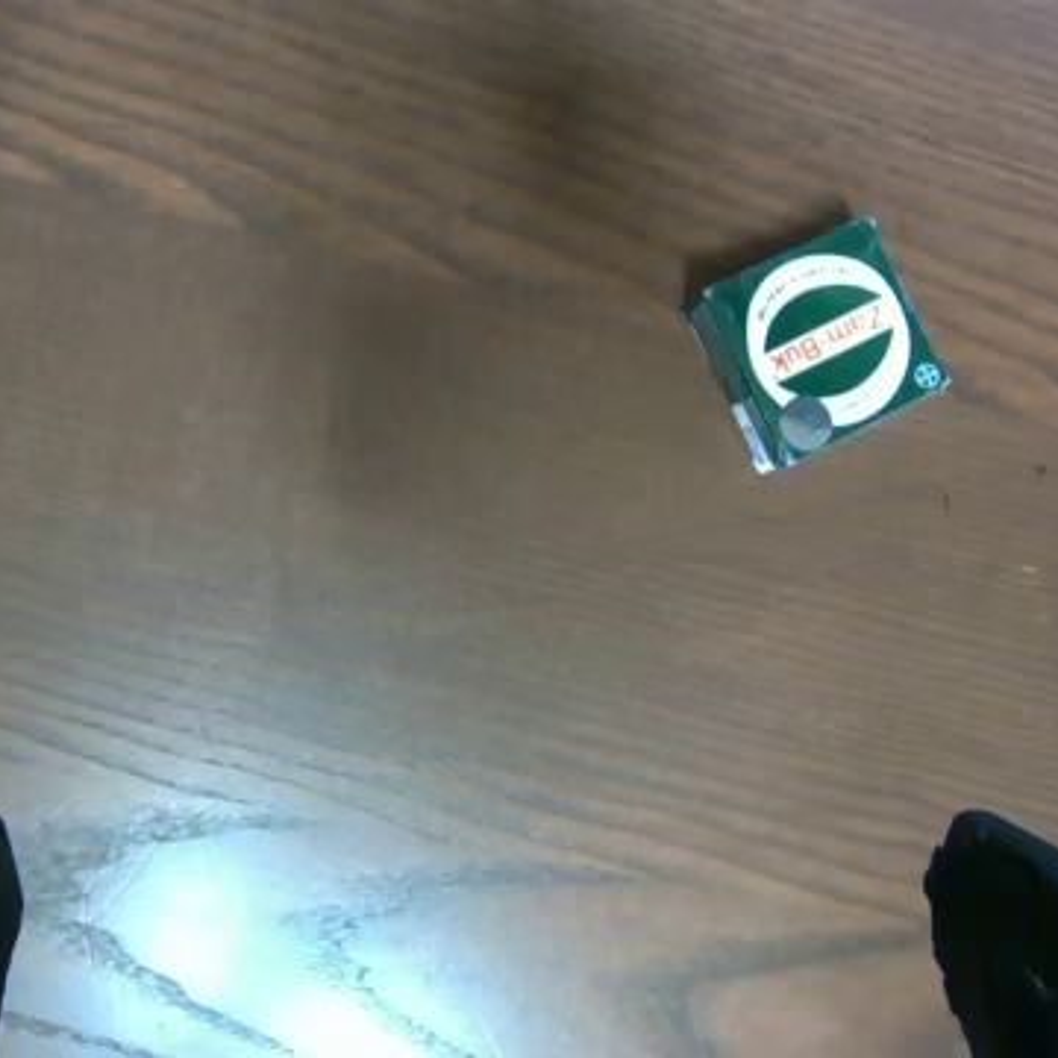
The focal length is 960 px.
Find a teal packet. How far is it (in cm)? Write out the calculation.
Pixel: (806, 327)
Edge pixels: (725, 387), (908, 301)
Apparent size = √((908 − 725)² + (387 − 301)²) = 202 px
True size ≈ 6.5 cm
Distance from the camera = focal length × true size / apparent size = 960 × 6.5 / 202 = 30.9 cm
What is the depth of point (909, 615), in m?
0.329
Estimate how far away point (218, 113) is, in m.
0.314
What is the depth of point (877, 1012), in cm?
31.8
